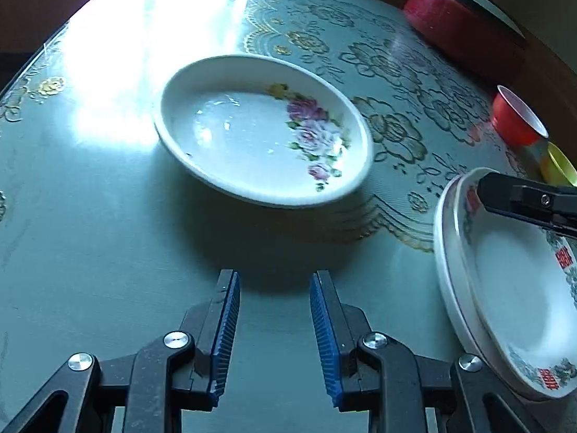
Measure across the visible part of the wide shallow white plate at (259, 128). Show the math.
Real size ≈ 14.7 cm
Opposite edges: (161, 92), (369, 169)
Size in pixels = √((369 - 161)² + (169 - 92)²) = 222 px
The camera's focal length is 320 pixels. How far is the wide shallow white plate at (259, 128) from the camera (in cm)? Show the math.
Depth = focal length × real size / size in pixels = 320 × 14.7 / 222 = 21.2 cm
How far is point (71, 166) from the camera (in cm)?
17.6
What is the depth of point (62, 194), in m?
0.163
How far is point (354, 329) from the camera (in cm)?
8.2
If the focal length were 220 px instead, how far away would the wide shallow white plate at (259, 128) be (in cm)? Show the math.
Depth = focal length × real size / size in pixels = 220 × 14.7 / 222 = 14.6 cm
